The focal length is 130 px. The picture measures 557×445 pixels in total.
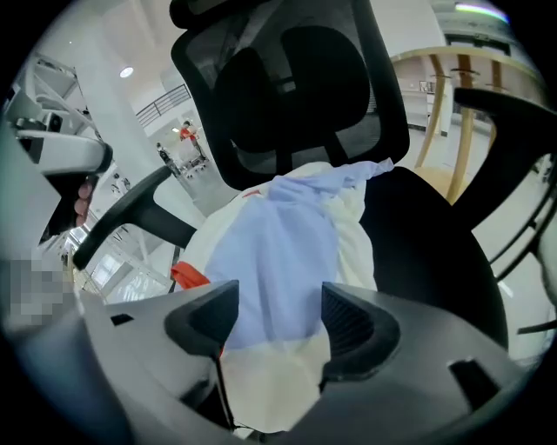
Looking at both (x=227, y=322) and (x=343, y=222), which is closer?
(x=227, y=322)

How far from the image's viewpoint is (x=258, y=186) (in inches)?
12.49

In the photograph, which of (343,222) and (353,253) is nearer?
(353,253)

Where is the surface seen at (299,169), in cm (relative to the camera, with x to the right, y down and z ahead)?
(5.0, -12.4, 30.9)

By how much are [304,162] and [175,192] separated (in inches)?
38.53

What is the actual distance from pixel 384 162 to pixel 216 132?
397mm

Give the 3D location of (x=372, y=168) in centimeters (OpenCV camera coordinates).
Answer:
(19.1, -10.7, 22.7)

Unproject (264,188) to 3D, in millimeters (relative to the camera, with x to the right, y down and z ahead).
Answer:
(-36, -74, 296)

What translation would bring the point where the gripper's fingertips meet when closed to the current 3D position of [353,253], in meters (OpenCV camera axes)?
(0.093, -0.014, 0.031)

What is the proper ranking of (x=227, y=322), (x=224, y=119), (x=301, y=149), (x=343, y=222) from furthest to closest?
(x=301, y=149) → (x=224, y=119) → (x=343, y=222) → (x=227, y=322)

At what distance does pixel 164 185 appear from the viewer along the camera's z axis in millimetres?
732

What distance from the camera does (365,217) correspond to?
180 mm

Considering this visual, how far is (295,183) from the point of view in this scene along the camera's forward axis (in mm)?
228

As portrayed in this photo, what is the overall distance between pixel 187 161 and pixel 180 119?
3.920 metres

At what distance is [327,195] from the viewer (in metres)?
0.225

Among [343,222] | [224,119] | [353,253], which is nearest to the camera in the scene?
[353,253]

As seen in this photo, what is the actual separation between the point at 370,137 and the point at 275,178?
0.788ft

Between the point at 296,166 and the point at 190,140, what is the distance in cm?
350.2

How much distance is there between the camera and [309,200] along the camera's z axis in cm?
20.8

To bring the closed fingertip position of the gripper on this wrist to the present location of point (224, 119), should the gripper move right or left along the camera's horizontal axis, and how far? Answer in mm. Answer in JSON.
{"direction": "left", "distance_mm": 127}

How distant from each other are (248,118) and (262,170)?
6.52 inches

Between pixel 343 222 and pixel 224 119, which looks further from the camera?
pixel 224 119

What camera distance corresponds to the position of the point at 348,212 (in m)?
0.184

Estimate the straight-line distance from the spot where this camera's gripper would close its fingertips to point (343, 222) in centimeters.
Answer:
12.2

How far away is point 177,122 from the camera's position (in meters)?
4.059

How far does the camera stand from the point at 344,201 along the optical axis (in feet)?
0.692

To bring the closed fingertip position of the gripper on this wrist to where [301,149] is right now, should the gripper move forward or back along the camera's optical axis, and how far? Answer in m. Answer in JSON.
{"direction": "forward", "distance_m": 0.226}
